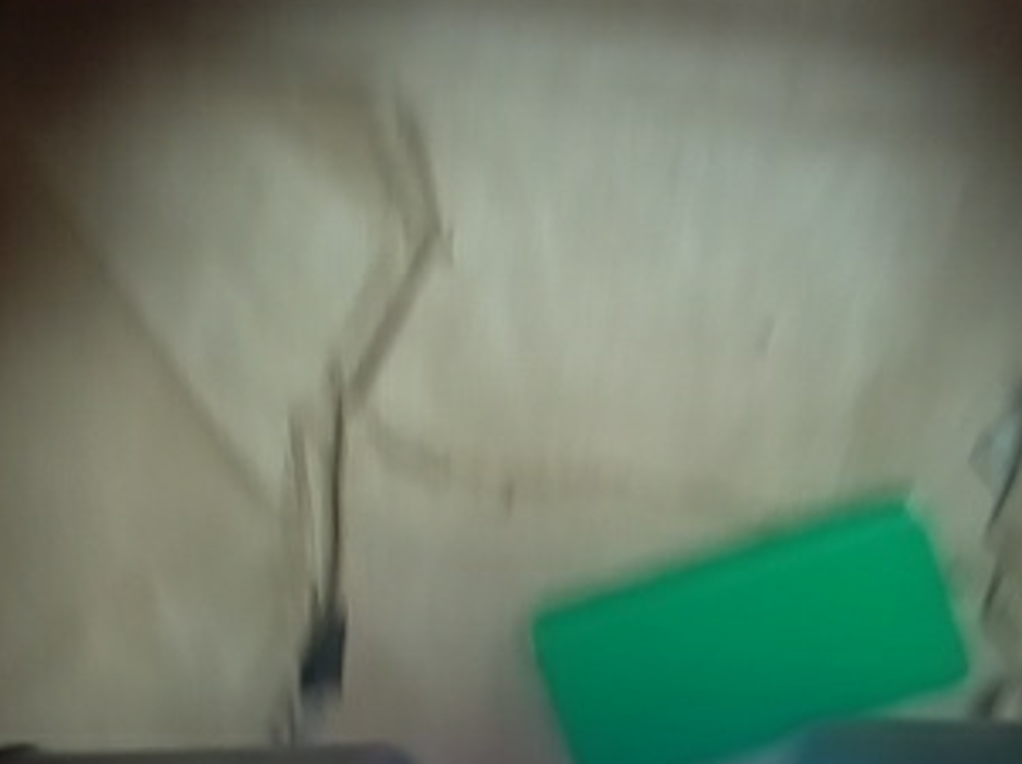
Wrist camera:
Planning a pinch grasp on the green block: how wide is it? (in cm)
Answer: 3 cm.
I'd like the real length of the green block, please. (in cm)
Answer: 6 cm.
